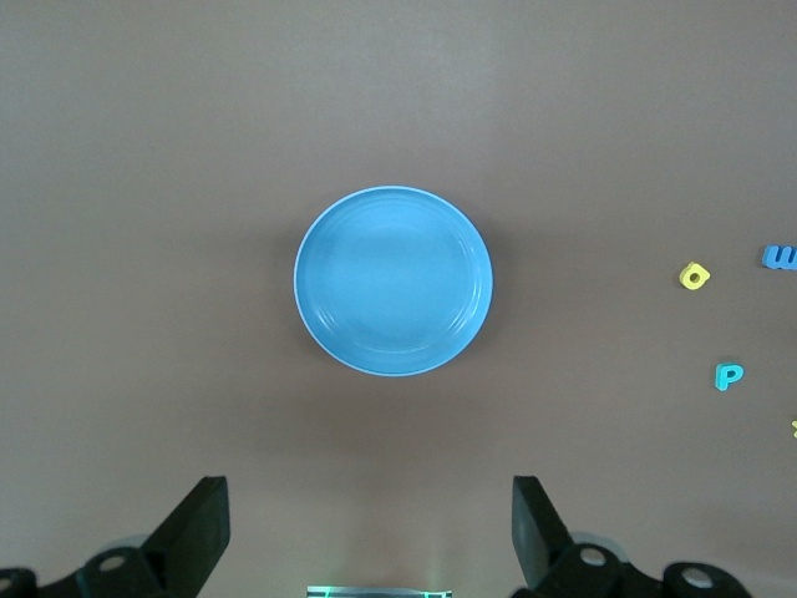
Edge to edge, the blue plate spans 7.7 in.
